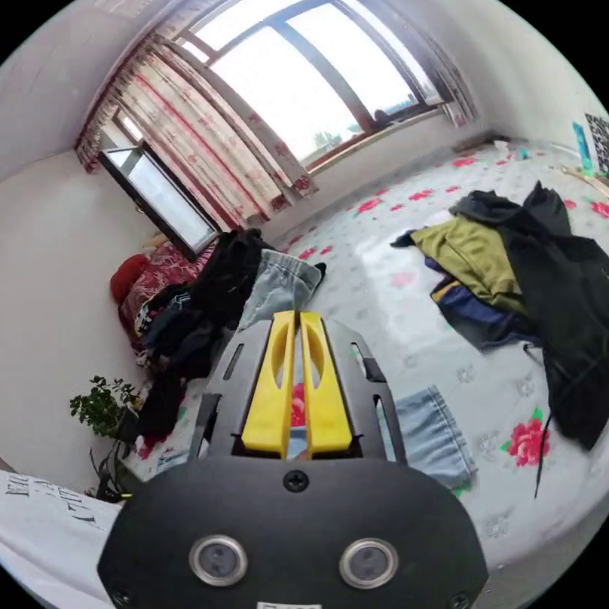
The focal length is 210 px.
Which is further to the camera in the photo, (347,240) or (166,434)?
(347,240)

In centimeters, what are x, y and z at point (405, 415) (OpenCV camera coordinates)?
(19.4, 20.4, 33.8)

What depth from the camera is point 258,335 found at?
97 millimetres

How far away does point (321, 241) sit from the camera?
1324 mm

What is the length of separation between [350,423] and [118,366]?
190.0 cm

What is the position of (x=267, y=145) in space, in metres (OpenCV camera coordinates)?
(-0.267, -1.242, 1.373)

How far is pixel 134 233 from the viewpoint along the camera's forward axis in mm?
1646

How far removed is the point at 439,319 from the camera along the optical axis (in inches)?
17.58

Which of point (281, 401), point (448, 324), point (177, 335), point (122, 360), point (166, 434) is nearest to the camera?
point (281, 401)

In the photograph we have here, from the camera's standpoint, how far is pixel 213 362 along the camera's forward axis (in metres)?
0.987

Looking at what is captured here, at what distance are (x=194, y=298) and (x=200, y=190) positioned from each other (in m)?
1.397

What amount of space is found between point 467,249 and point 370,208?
36.30 inches

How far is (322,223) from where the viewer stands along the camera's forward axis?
5.290 feet

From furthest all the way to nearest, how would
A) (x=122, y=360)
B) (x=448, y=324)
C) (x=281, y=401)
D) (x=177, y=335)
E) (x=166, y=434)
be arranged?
(x=122, y=360) → (x=177, y=335) → (x=166, y=434) → (x=448, y=324) → (x=281, y=401)

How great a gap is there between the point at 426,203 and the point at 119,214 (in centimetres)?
258.1

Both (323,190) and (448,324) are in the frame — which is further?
(323,190)

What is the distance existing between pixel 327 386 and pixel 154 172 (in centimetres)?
253.2

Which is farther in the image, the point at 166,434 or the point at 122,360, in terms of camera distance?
the point at 122,360

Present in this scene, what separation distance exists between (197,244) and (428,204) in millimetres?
1762

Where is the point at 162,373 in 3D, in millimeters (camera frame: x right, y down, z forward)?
(-775, 371, 951)

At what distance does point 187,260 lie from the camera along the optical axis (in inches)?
63.78

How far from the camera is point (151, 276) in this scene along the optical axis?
1.326 m

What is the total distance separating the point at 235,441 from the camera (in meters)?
0.055
